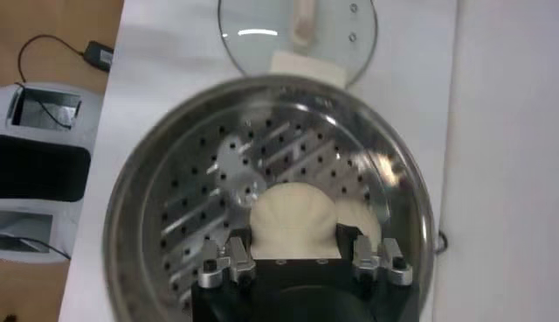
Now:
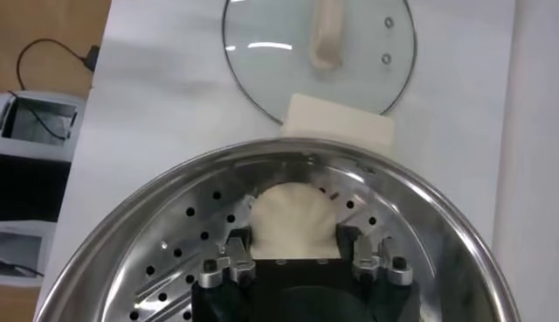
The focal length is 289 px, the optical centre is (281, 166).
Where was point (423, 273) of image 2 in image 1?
[370, 176]
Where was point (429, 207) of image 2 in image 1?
[369, 123]
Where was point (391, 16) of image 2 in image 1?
[355, 3]
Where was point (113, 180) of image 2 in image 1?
[133, 139]
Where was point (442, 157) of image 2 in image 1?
[400, 116]
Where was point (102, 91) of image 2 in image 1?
[121, 67]
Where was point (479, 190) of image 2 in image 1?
[431, 143]
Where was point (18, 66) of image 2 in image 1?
[19, 60]
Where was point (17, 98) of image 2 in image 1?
[24, 89]
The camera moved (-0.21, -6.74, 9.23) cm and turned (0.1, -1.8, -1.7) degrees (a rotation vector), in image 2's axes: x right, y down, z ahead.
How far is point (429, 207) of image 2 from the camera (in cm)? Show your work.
Match in image 1: (369, 123)
Lens distortion: small
Without the rotation = (369, 123) rotated by (-0.1, 1.8, 1.7) degrees = (380, 126)
Disparity in y = 126 - 207 = -81 px
Pixels from centre = 126 - 166 = -40 px
Depth = (focal length * move down - pixels from centre * move ahead) / disparity = (289 * (-6.74) - (-40) * 9.23) / (-81) = (-1947.86 - (-369.2)) / (-81) = -1578.66 / (-81) = 19.5 cm
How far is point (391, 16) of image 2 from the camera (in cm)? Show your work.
Match in image 1: (355, 3)
Lens distortion: small
Without the rotation = (355, 3) rotated by (-0.1, 1.8, 1.7) degrees = (370, 5)
Disparity in x = 370 - 391 = -21 px
Pixels from centre = 370 - 281 = 89 px
Depth = (focal length * move right - pixels from centre * move ahead) / disparity = (289 * (-0.21) - 89 * 9.23) / (-21) = (-60.69 - 821.47) / (-21) = -882.16 / (-21) = 42.0 cm
